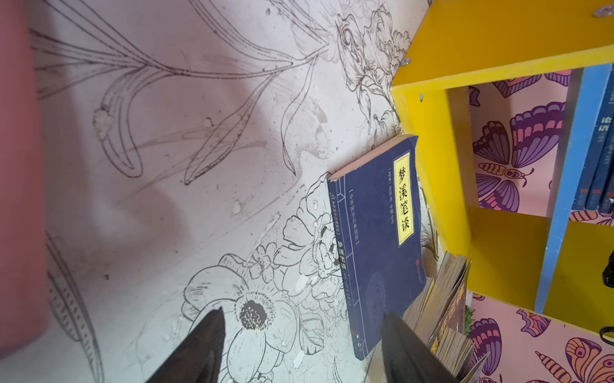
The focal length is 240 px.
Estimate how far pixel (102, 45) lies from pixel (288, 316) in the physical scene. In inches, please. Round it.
7 inches
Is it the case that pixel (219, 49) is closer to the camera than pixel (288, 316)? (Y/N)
Y
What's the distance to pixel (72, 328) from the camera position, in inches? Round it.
4 inches
